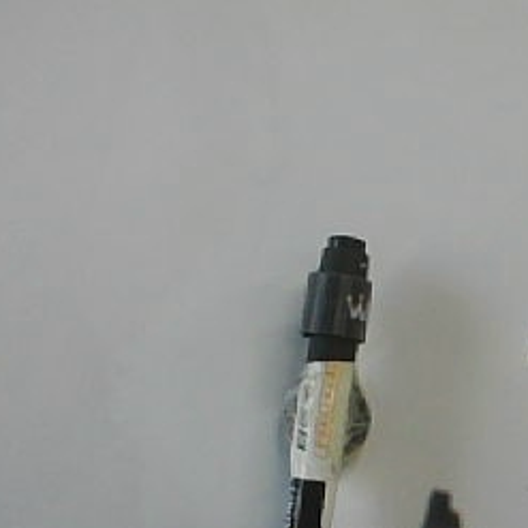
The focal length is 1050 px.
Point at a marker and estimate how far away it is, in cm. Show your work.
Pixel: (336, 315)
Endpoints: (291, 432), (344, 441)
Apparent size = √((344 - 291)² + (441 - 432)²) = 54 px
Physical size ≈ 1.7 cm
Depth = focal length · physical size / apparent size = 1050 · 1.7 / 54 = 33.1 cm
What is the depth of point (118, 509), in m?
0.36
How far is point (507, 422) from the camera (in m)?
0.36
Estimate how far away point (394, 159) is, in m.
0.37
